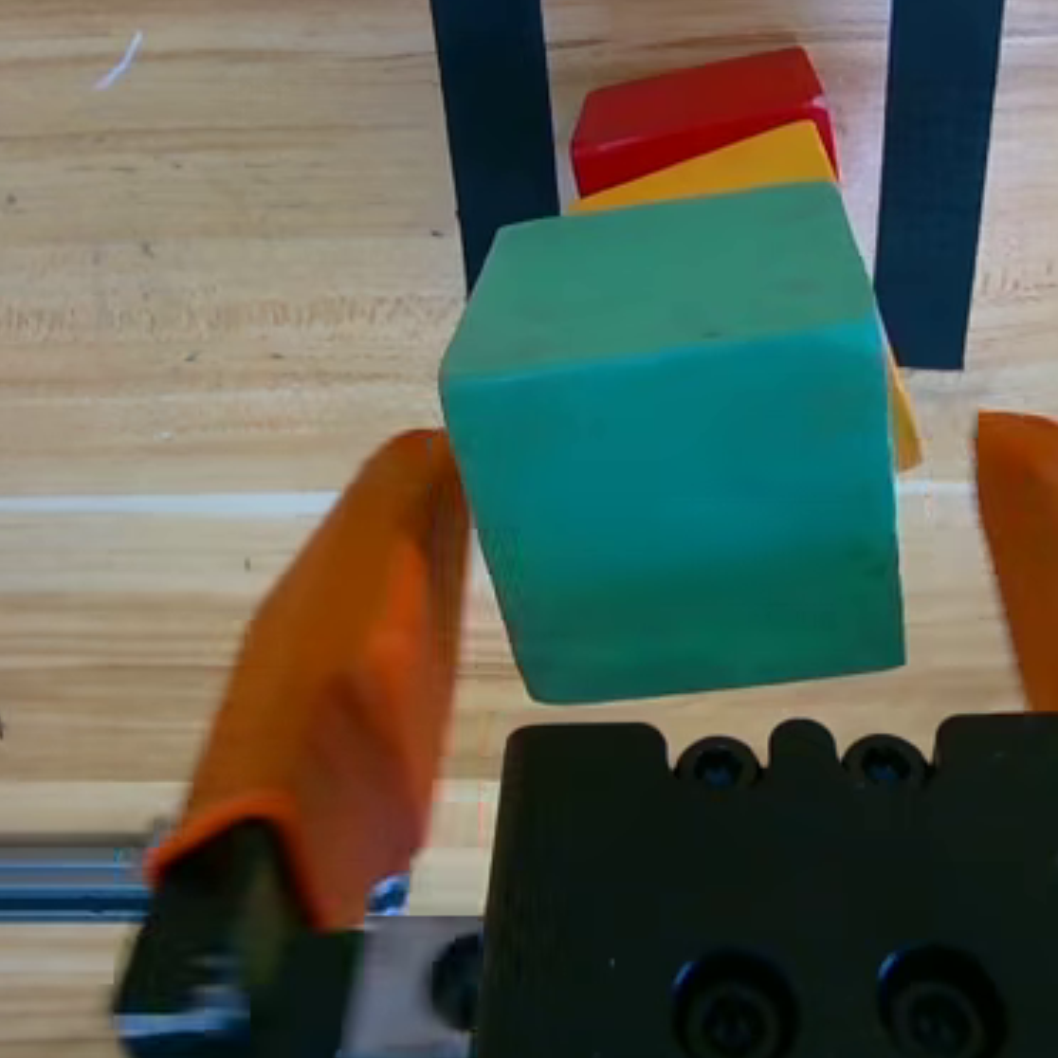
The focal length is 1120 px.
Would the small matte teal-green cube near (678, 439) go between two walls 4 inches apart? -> yes
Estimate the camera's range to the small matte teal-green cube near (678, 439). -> That's 4.3 inches.
